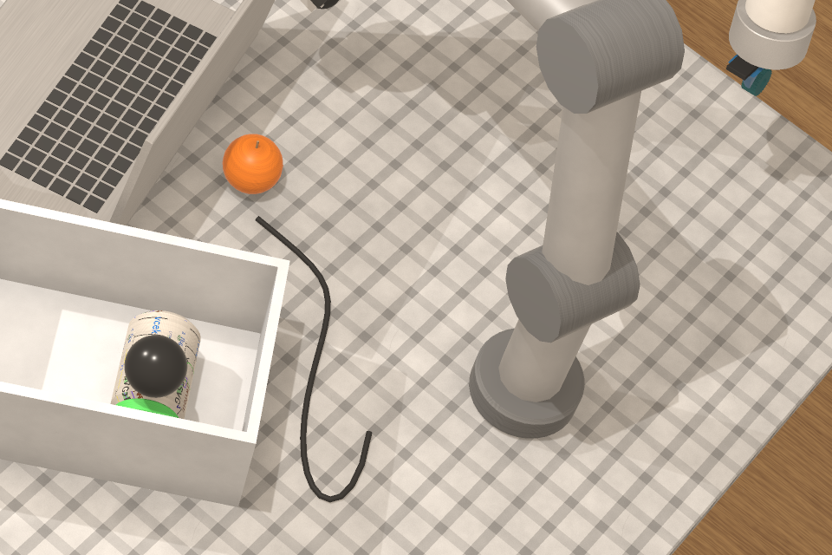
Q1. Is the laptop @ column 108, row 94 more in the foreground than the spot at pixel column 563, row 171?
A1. no

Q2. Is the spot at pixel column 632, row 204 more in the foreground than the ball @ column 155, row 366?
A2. no

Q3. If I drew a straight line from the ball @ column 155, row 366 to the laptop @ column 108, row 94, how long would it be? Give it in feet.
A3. around 1.3 ft

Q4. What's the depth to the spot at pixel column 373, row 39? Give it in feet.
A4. around 8.1 ft

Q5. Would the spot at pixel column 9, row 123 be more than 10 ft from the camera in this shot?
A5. no

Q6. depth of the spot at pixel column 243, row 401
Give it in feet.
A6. around 7.2 ft

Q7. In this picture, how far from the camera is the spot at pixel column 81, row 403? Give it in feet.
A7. around 6.6 ft

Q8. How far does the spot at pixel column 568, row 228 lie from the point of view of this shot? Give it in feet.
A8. around 6.6 ft

